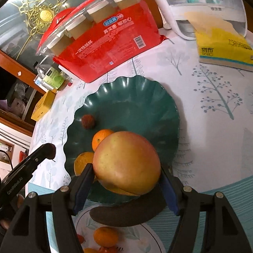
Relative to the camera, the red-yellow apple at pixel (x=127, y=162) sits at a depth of 0.09 m.
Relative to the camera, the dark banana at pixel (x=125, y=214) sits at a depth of 0.12 m.
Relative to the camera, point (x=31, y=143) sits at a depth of 0.48 m.
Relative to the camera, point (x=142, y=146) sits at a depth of 0.10 m.
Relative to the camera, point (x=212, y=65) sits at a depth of 0.17 m.
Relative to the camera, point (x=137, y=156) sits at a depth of 0.09 m.
